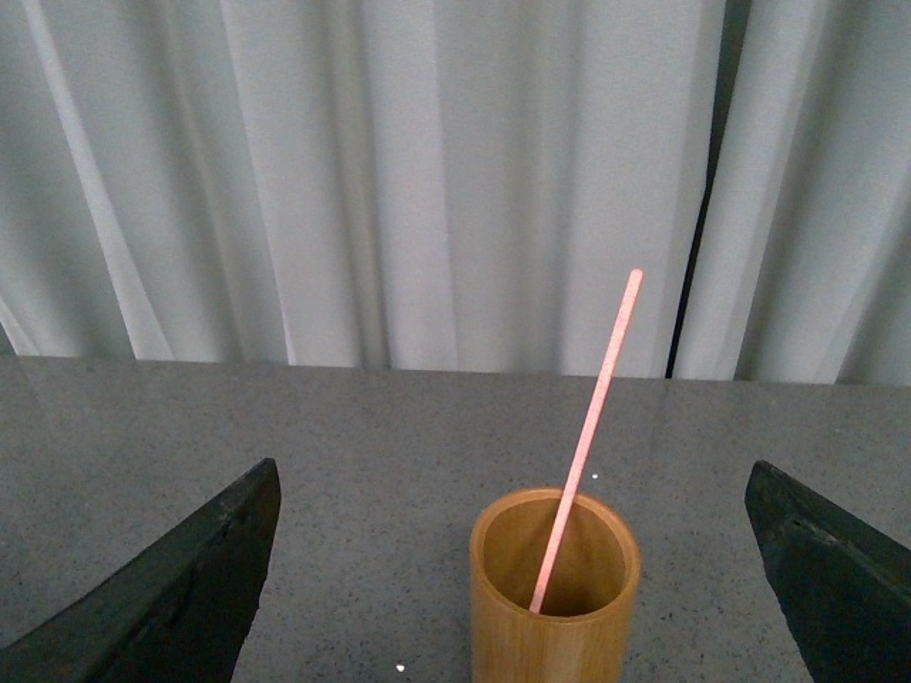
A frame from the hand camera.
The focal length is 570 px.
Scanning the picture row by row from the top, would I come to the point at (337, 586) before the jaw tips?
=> No.
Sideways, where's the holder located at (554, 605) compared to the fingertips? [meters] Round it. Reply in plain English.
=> 0.05 m to the right, approximately.
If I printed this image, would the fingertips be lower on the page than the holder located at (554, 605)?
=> No.
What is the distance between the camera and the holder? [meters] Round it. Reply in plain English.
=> 0.33 m or so.
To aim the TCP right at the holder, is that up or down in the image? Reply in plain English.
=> Go down to aim at the holder.
